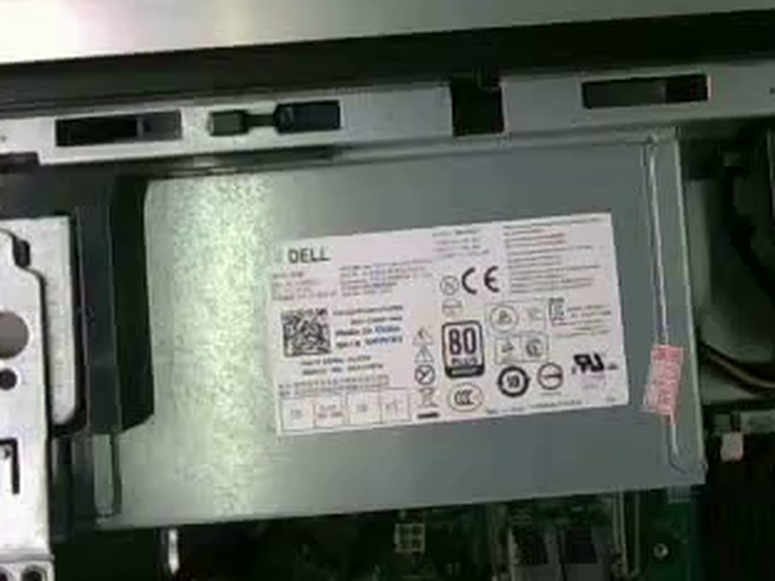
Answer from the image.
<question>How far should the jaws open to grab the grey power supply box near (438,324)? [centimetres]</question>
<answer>~7.7 centimetres</answer>
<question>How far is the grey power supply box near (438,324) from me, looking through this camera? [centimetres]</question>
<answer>~21.6 centimetres</answer>
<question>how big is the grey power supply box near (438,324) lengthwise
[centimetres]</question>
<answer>~11.8 centimetres</answer>
